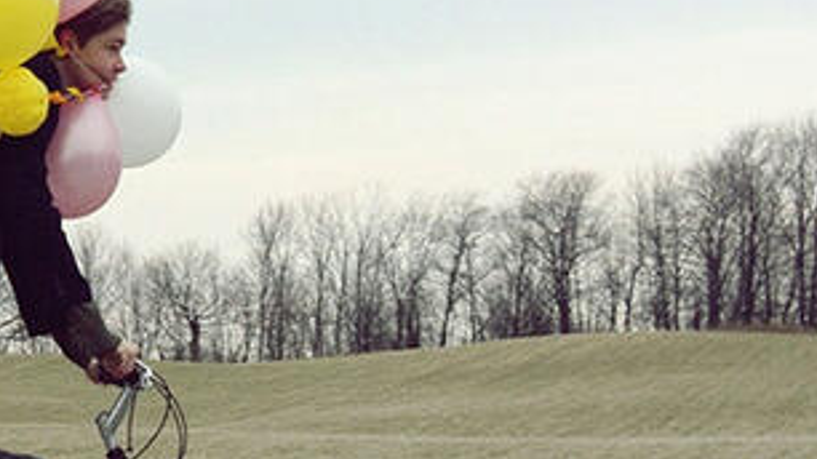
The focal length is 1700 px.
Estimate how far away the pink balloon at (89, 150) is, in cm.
448.4
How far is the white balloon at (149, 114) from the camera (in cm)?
471.5
